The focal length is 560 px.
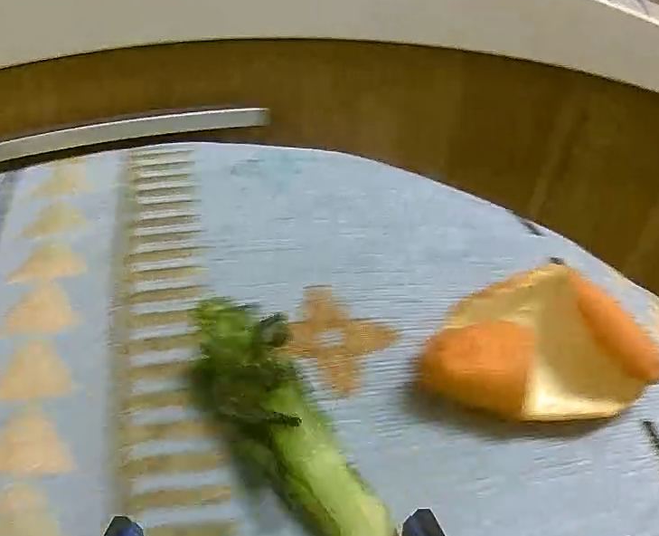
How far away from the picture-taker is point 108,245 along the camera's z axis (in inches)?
8.01

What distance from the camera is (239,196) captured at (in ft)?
0.767

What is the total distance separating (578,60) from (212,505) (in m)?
0.321

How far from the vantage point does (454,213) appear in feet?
0.793

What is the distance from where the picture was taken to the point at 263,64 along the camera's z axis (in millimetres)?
269

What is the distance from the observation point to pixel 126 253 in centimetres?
20.1

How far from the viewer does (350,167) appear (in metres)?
0.261

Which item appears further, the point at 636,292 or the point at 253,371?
the point at 636,292

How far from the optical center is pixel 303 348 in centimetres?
17.5

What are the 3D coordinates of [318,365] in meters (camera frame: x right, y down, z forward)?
(-0.003, 0.030, 0.171)

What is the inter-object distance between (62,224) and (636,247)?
491 millimetres

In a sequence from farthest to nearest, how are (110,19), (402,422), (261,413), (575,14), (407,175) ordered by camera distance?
(575,14), (407,175), (110,19), (402,422), (261,413)

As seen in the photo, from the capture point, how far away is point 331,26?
0.256m

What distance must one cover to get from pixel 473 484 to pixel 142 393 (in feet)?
0.331

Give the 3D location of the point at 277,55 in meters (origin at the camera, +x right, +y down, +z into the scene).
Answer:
(-0.023, -0.109, 0.268)

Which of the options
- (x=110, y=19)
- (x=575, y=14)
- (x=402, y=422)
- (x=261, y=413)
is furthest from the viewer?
(x=575, y=14)

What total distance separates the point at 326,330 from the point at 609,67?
0.277m

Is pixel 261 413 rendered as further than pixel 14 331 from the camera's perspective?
No

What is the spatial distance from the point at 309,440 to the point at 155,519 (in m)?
0.046

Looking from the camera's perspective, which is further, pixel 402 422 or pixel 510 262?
pixel 510 262

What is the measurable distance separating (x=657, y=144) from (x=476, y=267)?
11.79 inches

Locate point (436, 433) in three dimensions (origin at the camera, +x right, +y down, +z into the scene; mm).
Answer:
(32, 48, 157)

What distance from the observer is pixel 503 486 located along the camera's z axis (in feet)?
0.479
